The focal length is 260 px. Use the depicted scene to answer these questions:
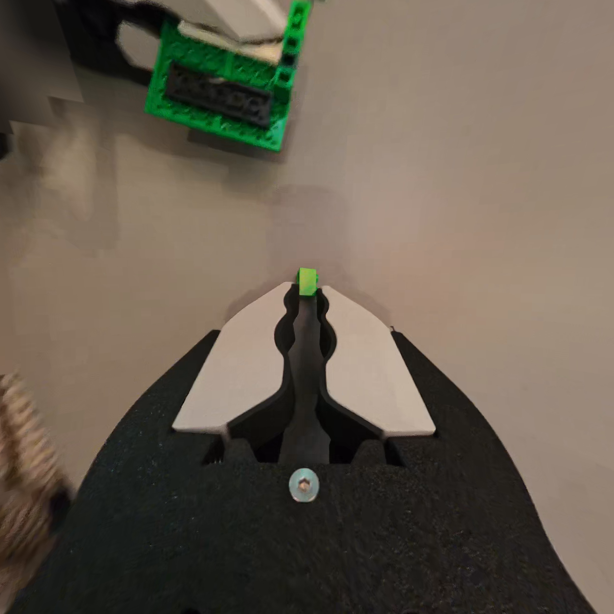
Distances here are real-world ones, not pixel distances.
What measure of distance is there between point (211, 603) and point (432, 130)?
0.220 m

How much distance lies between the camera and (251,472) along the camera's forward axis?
2.01 inches

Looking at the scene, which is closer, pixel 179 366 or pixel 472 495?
pixel 472 495

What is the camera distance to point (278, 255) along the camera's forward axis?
0.516 feet

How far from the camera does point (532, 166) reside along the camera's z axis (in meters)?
0.159

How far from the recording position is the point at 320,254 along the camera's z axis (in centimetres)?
15.7

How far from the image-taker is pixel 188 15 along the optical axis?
11.4 cm

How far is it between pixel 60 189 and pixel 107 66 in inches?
3.18

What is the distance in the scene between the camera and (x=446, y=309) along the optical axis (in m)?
0.152

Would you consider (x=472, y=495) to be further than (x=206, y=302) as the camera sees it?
No

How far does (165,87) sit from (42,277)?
13.4cm

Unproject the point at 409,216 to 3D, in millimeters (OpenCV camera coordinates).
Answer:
(63, -55, 158)

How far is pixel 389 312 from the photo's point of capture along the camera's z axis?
15.3 centimetres

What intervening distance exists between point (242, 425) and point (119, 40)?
20.5cm

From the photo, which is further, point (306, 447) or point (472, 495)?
point (306, 447)

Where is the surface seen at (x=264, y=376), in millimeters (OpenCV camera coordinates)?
(-13, 21, 76)

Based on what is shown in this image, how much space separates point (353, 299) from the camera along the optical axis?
0.154m

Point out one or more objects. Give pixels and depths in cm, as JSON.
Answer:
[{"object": "small green brick", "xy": [307, 281], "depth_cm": 14.7}, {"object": "grey tabletop", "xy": [465, 166], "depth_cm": 16.0}]
